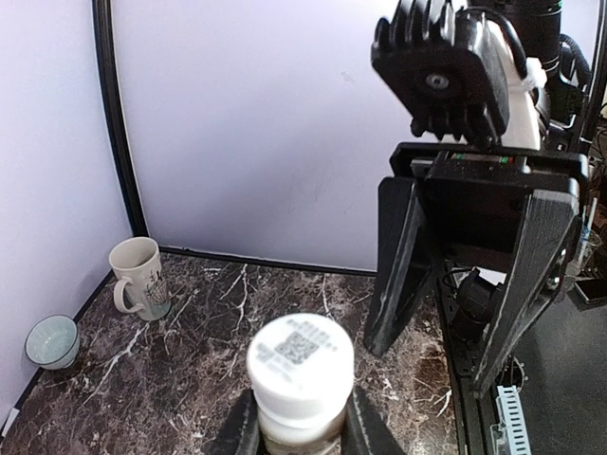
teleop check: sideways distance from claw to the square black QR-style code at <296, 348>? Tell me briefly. Roughly 0.2 cm left.
